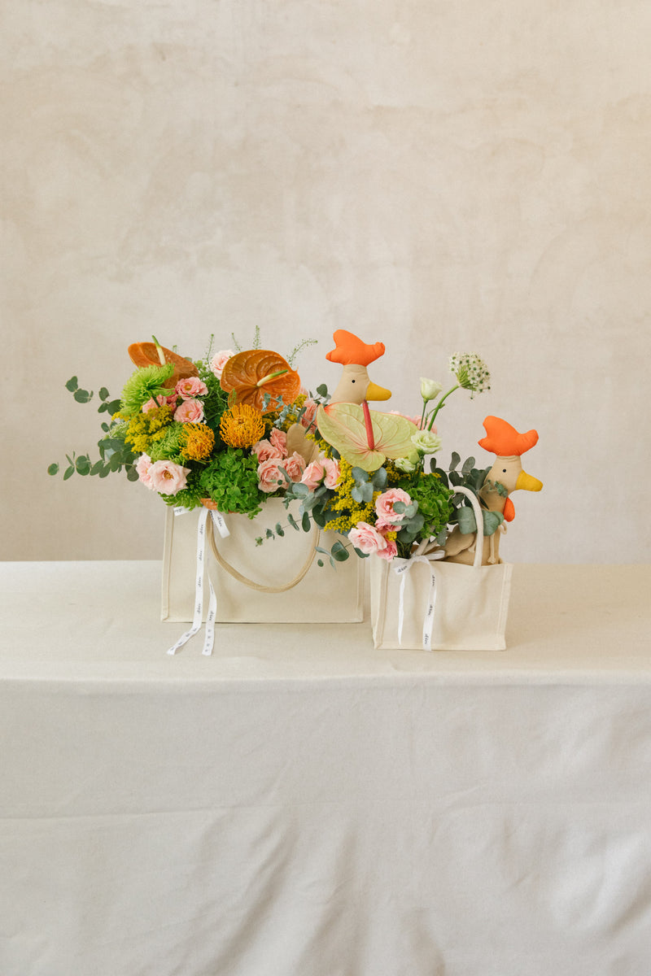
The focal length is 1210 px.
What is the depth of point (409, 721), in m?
1.666
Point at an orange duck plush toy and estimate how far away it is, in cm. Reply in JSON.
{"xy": [495, 487], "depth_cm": 177.1}
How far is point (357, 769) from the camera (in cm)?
166.3
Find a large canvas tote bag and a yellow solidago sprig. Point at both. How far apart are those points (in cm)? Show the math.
Large canvas tote bag: at (259, 572), depth ≈ 185.9 cm
Yellow solidago sprig: at (348, 503), depth ≈ 172.5 cm
Offset in the image plane ≈ 17.4 cm
Depth offset = 185.9 - 172.5 = 13.4 cm
Distance = √(offset in the image plane² + depth offset²) = √(17.4² + 13.4²) = 22.0 cm
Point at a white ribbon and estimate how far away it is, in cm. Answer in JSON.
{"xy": [200, 584], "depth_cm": 183.6}
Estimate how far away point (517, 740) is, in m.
1.677
